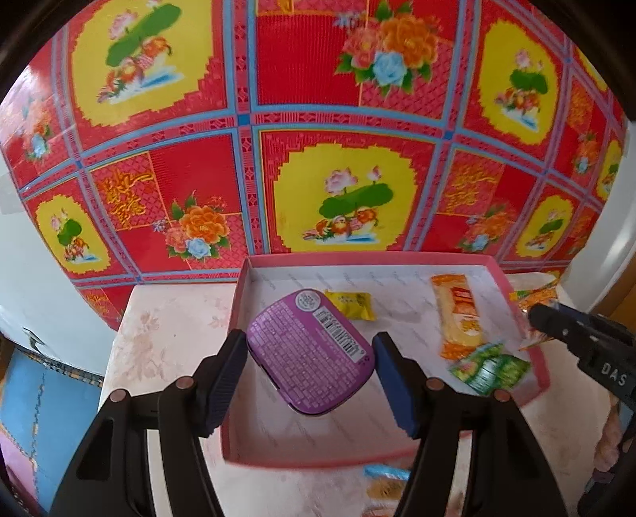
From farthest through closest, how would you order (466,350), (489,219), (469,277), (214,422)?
(469,277) → (489,219) → (466,350) → (214,422)

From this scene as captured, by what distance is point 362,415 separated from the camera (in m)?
0.153

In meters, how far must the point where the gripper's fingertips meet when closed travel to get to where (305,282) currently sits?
0.109

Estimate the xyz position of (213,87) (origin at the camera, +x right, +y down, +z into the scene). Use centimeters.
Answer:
(-5.8, -11.3, 11.0)

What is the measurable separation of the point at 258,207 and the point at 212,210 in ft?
0.124

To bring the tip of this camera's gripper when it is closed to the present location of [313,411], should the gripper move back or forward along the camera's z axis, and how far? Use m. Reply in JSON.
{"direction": "back", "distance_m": 0.040}

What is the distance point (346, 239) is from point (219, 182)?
0.387ft

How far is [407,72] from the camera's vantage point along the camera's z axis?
0.108 meters

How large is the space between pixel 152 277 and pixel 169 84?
19.5 cm

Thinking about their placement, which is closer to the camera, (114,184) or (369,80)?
(369,80)

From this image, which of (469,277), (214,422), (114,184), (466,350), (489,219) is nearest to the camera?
(214,422)

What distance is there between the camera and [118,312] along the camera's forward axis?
0.262m

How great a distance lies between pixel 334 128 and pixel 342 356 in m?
0.137

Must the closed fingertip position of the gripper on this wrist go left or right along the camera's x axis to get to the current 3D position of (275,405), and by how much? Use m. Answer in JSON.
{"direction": "left", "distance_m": 0.024}

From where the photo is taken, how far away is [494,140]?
13.8 cm

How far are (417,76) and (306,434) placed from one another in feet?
0.838

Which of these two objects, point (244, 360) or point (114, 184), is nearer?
point (244, 360)

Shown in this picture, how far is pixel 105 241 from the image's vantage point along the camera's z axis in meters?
0.179

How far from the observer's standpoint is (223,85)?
110 mm

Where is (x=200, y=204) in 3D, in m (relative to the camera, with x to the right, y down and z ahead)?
(-0.084, -0.052, 0.173)

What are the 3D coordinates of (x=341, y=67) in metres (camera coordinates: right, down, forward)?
(0.020, -0.124, 0.109)

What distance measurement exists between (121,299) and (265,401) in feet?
0.763

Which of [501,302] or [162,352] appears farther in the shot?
[501,302]

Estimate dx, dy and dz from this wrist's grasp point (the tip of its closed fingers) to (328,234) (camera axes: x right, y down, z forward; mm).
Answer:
(17, -66, 78)

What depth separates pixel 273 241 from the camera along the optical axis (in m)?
0.209

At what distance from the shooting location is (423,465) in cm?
4.1

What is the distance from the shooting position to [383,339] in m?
0.105
